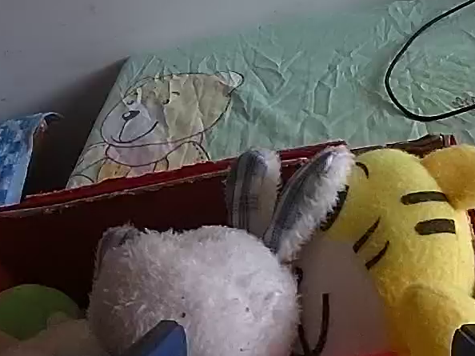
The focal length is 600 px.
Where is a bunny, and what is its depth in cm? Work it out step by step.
Pixel: (225, 284)
Edges: (95, 277), (294, 340)
Size in the image = √((294 - 95)² + (340 - 277)²) = 209 px
Actual size ≈ 7.5 cm
Depth = focal length · actual size / size in the image = 600 · 7.5 / 209 = 21.5 cm
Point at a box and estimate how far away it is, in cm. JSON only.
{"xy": [42, 240], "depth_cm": 32.3}
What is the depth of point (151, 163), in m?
0.529
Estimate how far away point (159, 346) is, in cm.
11.3
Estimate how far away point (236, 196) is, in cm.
25.4
